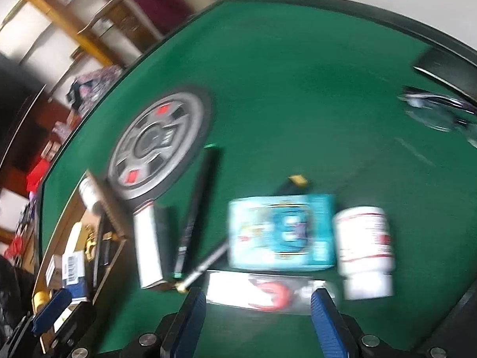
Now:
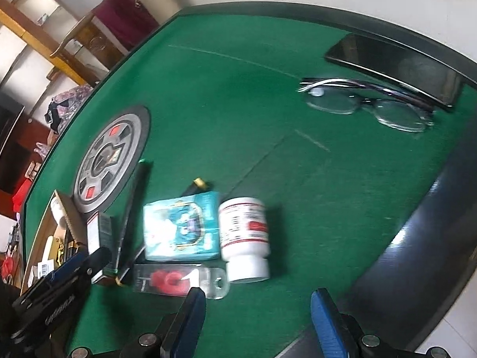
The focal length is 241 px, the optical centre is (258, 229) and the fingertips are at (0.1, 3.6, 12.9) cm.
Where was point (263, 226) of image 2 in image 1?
[391, 240]
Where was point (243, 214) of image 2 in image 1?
[375, 226]
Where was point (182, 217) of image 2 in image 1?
[288, 220]
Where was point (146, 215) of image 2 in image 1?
[235, 212]
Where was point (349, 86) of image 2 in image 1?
[449, 104]
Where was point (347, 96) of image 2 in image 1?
[444, 113]
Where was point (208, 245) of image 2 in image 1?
[320, 255]
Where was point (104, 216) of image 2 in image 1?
[158, 206]
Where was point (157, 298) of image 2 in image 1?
[242, 312]
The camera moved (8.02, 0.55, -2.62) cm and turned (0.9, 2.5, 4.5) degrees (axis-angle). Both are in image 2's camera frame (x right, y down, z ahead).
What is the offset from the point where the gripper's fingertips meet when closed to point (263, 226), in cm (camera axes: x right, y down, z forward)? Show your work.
Same point in image 1: (391, 240)
Lens distortion: too large to triangulate
Depth: about 18.0 cm
Right of the camera = (x - centre x) * depth / focal length = (263 - 258) * 18.0 / 241 = 0.4 cm
Down from the camera = (y - centre y) * depth / focal length = (226 - 229) * 18.0 / 241 = -0.2 cm
From the fingertips = (right, down, depth) - fingertips = (0.4, -0.2, 18.0) - (0.1, 3.6, 12.9) = (0.3, -3.8, 5.1) cm
Would the fingertips close on that exact spot? no
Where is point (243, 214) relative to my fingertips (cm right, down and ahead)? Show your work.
Same point in image 1: (375, 226)
Lens distortion: significant, but it mostly cancels in the depth
With the camera's turn undone = (375, 226) rotated by (-0.9, -2.5, -4.5) degrees = (362, 221)
Disparity in x = 362 - 243 = 119 px
Pixels from centre = 362 - 258 = 104 px
Depth = (focal length * move right - pixels from centre * move ahead) / disparity = (241 * 8.02 - 104 * (-2.62)) / 119 = (1932.82 - (-272.48)) / 119 = 2205.3 / 119 = 18.5 cm
Right of the camera = (x - centre x) * depth / focal length = (243 - 258) * 18.5 / 241 = -1.2 cm
Down from the camera = (y - centre y) * depth / focal length = (214 - 229) * 18.5 / 241 = -1.2 cm
From the fingertips = (right, down, depth) - fingertips = (-1.2, -1.2, 18.5) - (0.1, 3.6, 12.9) = (-1.3, -4.8, 5.6) cm
Would the fingertips close on that exact spot? no
